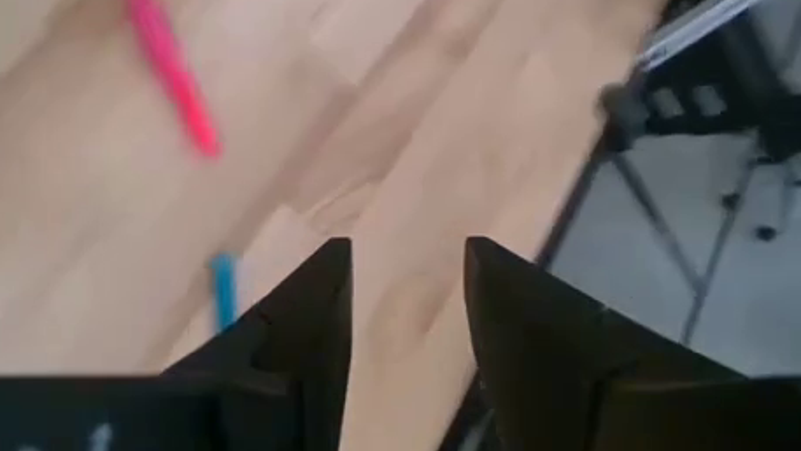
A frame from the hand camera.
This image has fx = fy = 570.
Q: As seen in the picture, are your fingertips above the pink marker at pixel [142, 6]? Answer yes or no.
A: no
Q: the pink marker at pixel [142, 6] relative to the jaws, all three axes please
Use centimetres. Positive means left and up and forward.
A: [+11.4, +3.6, +18.2]
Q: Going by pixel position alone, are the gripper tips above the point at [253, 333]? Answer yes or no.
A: yes
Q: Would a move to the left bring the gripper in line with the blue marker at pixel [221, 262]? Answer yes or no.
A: yes
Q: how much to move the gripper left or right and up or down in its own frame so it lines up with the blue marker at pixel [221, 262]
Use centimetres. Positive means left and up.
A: [+8.3, -9.0]
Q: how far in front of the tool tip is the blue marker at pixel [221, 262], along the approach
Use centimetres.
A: 16.3
